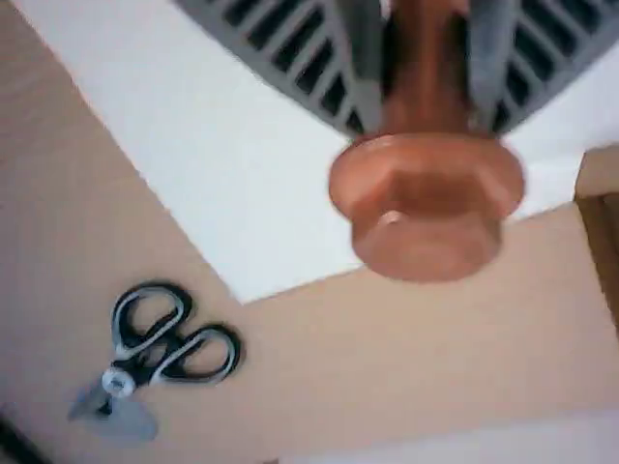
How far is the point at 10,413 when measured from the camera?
35.3cm

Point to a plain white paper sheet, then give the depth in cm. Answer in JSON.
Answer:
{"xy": [193, 165], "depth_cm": 26.4}

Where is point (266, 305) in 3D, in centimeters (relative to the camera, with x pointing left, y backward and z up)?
(3.0, -30.4, -5.1)

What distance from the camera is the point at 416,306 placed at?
0.927ft

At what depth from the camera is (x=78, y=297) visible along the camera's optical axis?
1.057ft

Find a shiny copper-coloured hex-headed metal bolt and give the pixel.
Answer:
[426, 199]

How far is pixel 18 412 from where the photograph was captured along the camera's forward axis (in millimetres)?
354

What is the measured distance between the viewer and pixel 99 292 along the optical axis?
1.044 feet

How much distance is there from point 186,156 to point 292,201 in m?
0.069

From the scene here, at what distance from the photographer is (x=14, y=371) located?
0.353 m

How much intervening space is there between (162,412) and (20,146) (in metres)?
0.222

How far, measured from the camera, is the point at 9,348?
0.347 metres

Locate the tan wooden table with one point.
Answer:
(406, 367)

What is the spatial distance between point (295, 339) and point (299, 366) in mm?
24

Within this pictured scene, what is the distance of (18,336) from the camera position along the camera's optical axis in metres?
0.342

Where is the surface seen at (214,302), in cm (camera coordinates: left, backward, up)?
(6.7, -30.9, -4.9)

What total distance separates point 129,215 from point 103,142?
0.048 m
